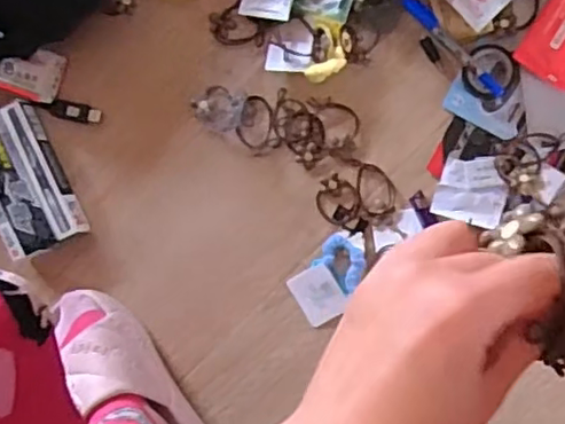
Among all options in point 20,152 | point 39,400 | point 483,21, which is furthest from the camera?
point 20,152

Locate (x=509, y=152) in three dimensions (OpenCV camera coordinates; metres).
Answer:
(0.224, -0.058, 0.682)

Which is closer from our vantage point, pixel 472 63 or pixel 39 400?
pixel 39 400

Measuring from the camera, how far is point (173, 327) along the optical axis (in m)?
0.749

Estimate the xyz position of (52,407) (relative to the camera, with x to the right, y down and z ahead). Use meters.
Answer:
(-0.165, 0.141, 0.538)

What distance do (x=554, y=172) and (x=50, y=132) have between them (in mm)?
507

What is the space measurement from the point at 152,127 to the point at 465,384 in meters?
0.561

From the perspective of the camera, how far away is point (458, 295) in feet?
0.772

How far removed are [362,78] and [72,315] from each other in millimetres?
373

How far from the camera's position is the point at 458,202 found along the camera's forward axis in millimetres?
692

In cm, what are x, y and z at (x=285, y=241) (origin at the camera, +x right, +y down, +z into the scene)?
(0.4, 3.0, 72.8)

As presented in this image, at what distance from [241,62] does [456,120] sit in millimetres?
225

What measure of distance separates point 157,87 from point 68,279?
0.740 ft

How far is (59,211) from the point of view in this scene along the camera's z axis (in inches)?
28.85

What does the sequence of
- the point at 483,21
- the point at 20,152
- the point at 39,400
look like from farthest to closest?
the point at 20,152 → the point at 483,21 → the point at 39,400

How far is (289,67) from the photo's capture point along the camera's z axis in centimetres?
70.3

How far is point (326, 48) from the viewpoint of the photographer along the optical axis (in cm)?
69.1

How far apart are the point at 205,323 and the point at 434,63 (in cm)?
35.3

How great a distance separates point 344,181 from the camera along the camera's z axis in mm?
711

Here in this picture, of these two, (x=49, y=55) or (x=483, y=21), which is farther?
(x=49, y=55)

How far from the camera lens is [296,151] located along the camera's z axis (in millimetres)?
716

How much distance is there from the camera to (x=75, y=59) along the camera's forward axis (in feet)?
2.452

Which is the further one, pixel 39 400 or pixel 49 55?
pixel 49 55
